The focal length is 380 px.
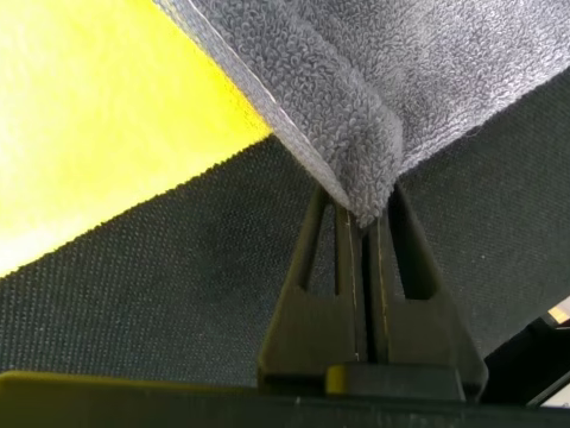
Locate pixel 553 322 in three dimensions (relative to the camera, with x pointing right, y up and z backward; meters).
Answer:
(0.238, -0.096, -0.320)

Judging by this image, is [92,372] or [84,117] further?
[92,372]

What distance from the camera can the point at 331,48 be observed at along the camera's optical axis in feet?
0.382

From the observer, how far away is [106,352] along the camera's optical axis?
133 millimetres

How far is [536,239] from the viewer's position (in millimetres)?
184

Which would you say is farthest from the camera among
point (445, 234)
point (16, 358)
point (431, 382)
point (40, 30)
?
point (445, 234)

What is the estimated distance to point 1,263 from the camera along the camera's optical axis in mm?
111

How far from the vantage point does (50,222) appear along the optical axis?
11.1 centimetres

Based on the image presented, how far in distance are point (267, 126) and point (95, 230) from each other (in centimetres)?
6.1

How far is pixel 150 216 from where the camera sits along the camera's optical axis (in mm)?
121

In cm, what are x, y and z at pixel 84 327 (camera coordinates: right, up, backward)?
(-6.4, -3.6, -12.8)

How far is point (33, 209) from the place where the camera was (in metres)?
0.108

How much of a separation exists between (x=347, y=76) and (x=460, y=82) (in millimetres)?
50

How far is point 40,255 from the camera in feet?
0.374

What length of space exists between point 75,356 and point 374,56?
139 millimetres

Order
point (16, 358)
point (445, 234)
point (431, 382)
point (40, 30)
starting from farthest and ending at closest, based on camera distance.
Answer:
point (445, 234)
point (16, 358)
point (40, 30)
point (431, 382)

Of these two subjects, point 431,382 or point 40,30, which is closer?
point 431,382

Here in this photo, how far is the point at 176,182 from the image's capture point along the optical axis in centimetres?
11.8

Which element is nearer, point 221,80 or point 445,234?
point 221,80

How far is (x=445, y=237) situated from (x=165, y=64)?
0.128m

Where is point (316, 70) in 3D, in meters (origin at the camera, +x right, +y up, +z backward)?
(0.009, 0.042, -0.112)

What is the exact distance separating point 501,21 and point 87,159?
0.145 metres

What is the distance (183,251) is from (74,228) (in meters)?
0.032
